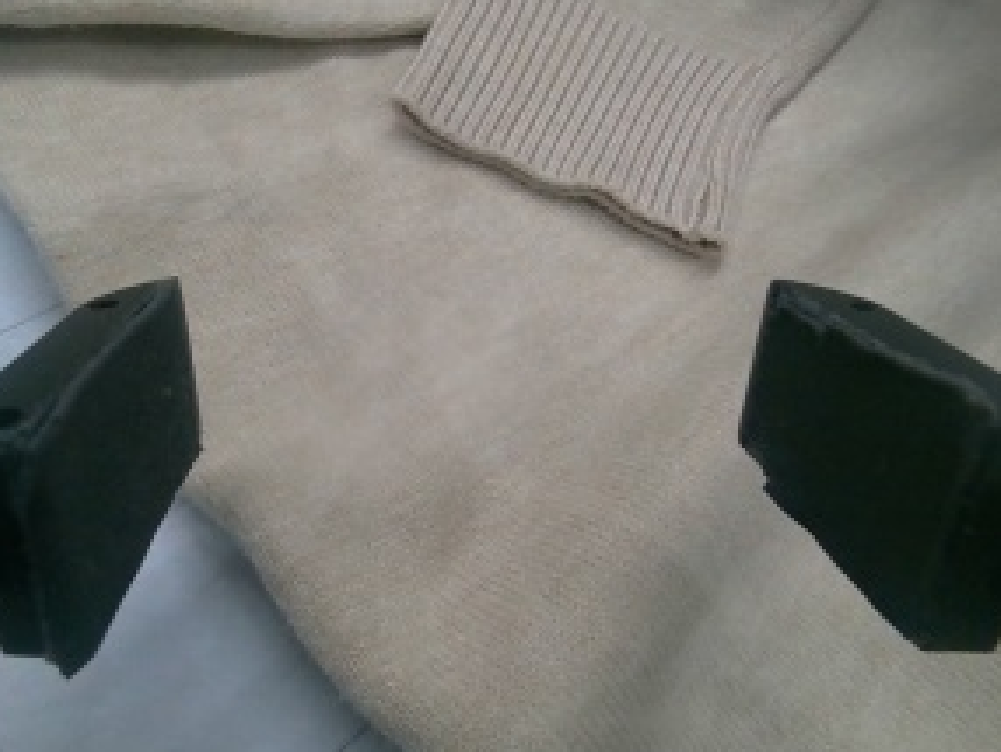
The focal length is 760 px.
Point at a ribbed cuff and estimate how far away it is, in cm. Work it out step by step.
Pixel: (624, 117)
Edges: (427, 36), (745, 165)
Size in the image = √((745 - 427)² + (165 - 36)²) = 343 px
True size ≈ 8.0 cm
Distance from the camera = focal length · true size / size in the image = 760 · 8.0 / 343 = 17.7 cm
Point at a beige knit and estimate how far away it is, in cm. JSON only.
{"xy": [477, 480], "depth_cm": 13.0}
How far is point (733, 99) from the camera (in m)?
0.19
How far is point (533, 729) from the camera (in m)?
0.11
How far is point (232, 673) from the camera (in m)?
0.11
